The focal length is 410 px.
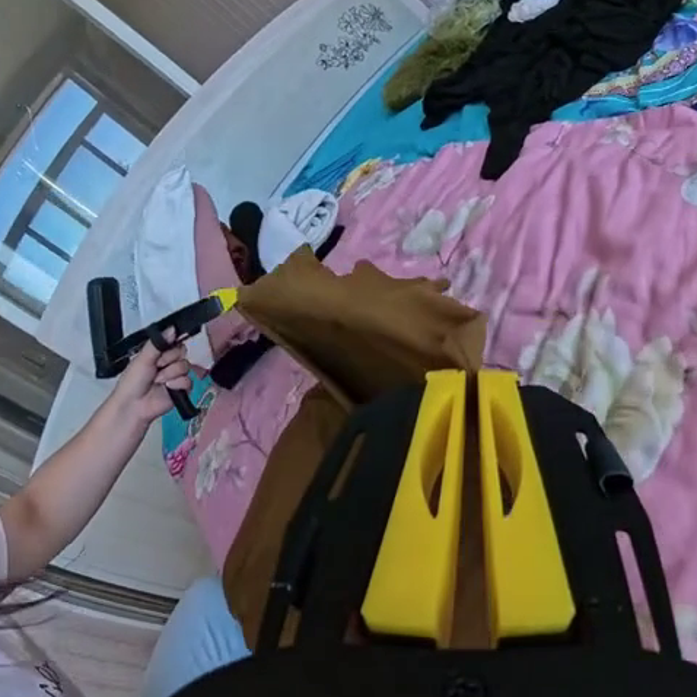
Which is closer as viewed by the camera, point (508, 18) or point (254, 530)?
point (254, 530)

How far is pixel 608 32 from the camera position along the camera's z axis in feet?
1.592

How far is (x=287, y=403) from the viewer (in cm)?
66.1

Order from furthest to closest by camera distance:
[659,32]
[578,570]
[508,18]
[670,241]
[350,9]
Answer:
[350,9]
[508,18]
[659,32]
[670,241]
[578,570]

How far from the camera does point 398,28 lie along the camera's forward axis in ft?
4.834

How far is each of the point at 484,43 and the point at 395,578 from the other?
1137mm

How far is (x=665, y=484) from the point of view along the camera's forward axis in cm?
20.8

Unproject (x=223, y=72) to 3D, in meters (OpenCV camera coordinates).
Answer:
(-0.513, -0.989, 1.312)

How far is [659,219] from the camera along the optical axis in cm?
29.4

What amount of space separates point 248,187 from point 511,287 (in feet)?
4.053

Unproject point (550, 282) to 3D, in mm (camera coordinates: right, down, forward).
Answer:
(203, -71, 378)

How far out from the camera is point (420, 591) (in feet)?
0.196

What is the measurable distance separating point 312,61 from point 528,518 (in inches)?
69.76

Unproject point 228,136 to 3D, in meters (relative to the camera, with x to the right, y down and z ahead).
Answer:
(-0.461, -0.740, 1.358)

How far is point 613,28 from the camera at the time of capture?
0.482 m

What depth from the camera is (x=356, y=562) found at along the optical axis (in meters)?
0.067

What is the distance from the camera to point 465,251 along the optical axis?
50.6cm

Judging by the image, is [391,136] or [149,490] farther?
[149,490]

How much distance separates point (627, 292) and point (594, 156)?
21.3 cm

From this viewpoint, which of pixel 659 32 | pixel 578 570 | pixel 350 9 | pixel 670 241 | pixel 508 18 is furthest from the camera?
pixel 350 9

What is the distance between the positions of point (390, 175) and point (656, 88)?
1.846 ft

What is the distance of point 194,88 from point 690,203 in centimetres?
162.8
